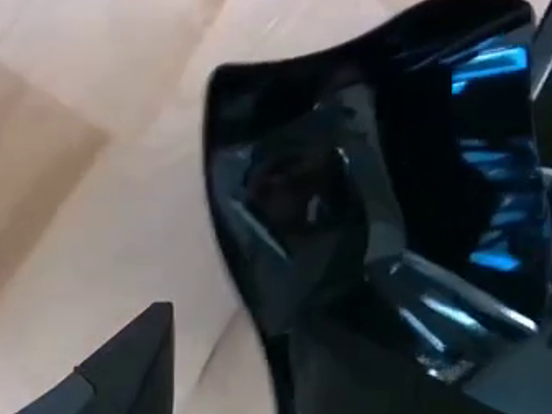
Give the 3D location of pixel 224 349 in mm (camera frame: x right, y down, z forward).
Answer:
(-13, 36, 134)

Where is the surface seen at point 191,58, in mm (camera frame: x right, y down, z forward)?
(-19, -33, 119)

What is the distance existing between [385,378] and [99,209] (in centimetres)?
6.9

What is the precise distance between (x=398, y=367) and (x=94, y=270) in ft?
0.22

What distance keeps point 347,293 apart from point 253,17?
0.217ft

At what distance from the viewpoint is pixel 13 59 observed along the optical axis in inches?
3.89

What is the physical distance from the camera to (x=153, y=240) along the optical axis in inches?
4.70

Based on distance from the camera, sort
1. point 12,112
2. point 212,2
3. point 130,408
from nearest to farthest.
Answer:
1. point 130,408
2. point 12,112
3. point 212,2

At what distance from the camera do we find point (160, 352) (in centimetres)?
7.9

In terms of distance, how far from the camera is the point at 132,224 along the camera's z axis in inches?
4.57

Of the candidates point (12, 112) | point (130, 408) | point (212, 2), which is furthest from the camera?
point (212, 2)

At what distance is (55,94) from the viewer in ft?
0.34

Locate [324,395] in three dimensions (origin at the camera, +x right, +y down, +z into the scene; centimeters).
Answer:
(0.8, 3.0, 8.6)

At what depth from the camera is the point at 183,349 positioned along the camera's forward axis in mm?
127

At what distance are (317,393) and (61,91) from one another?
0.08m

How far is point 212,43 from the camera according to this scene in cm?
12.1

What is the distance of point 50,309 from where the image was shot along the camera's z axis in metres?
0.11

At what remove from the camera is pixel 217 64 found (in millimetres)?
122

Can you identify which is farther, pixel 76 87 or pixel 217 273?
pixel 217 273

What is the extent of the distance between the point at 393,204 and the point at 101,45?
0.07 m

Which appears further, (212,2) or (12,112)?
(212,2)

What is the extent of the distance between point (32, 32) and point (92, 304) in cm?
5.8
